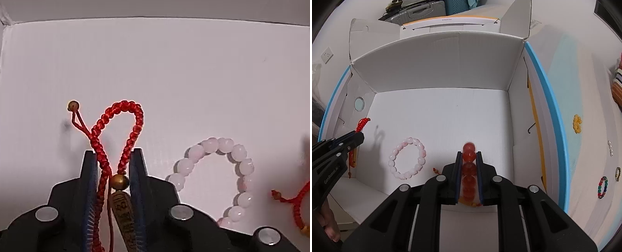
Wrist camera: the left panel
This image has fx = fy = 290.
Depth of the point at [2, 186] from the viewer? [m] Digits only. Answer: 0.17
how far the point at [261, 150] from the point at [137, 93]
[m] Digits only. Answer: 0.11
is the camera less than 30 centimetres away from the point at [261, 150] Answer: yep
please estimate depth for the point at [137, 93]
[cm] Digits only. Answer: 21
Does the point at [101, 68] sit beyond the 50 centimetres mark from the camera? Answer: nope
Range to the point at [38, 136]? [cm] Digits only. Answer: 18
